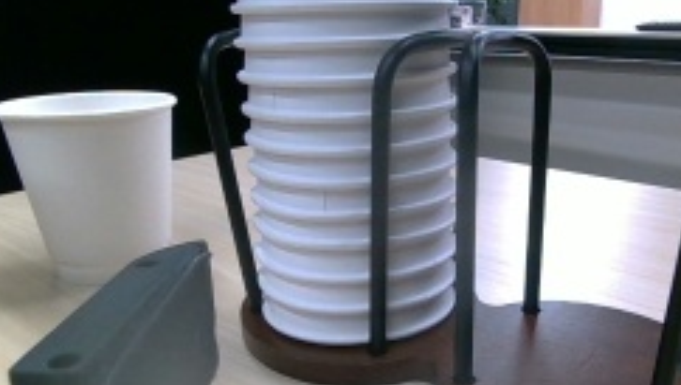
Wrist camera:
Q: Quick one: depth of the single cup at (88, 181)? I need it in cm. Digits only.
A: 31.2
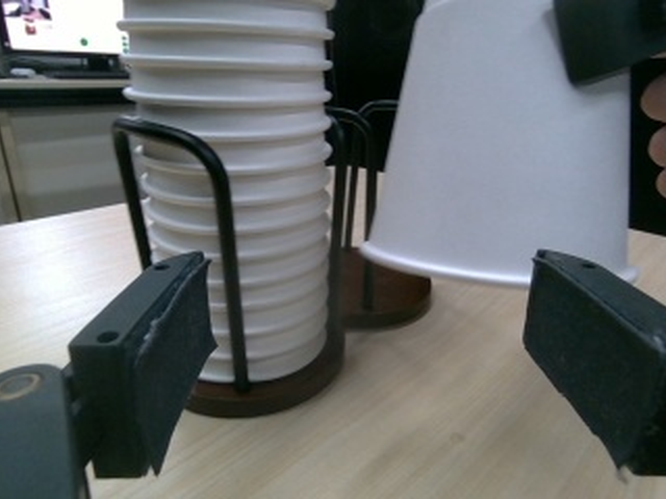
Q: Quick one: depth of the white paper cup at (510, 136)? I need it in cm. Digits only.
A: 12.5
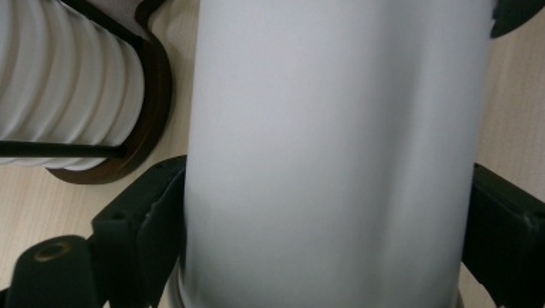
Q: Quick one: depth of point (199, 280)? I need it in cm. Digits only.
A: 6.4
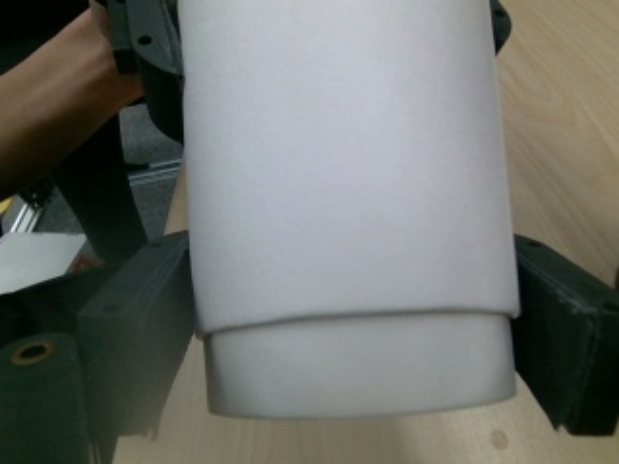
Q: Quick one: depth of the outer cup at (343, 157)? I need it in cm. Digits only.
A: 7.1
